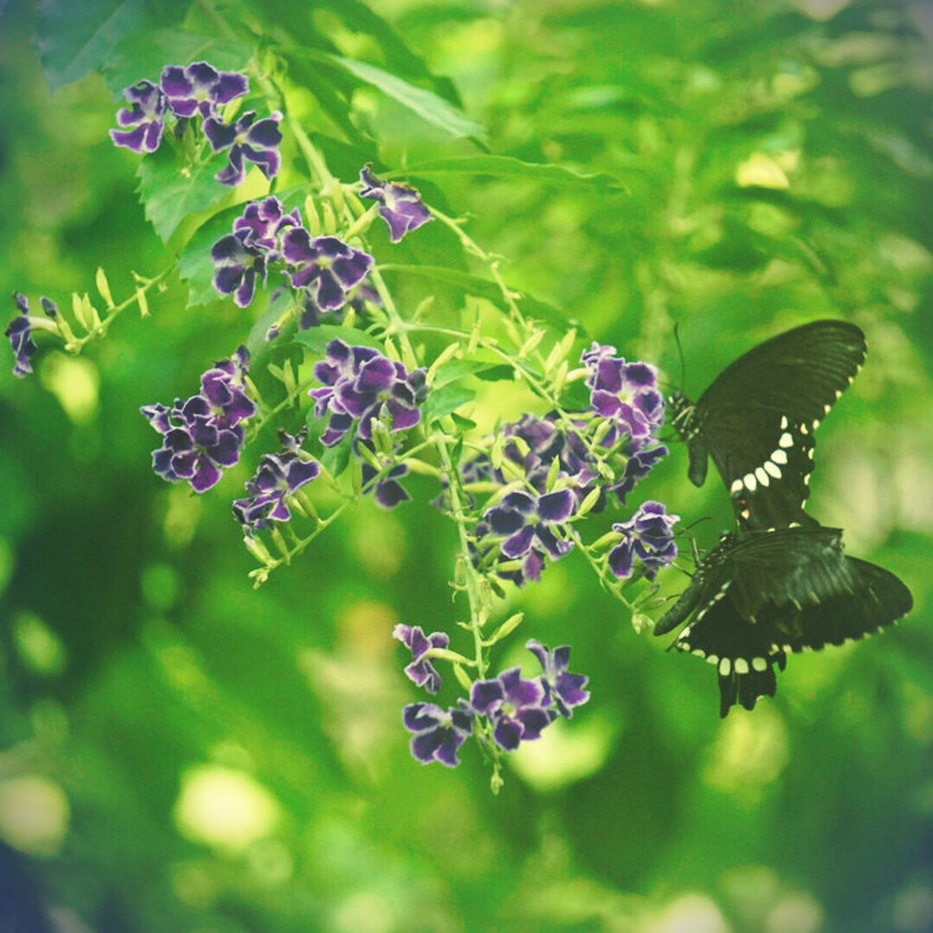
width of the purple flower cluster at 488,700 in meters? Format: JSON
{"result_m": 0.033}
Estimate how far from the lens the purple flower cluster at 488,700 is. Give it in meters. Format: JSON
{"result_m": 0.270}
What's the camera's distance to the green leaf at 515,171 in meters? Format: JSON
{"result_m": 0.321}
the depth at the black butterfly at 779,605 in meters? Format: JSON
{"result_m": 0.349}
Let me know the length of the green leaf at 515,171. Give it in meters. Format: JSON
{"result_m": 0.049}
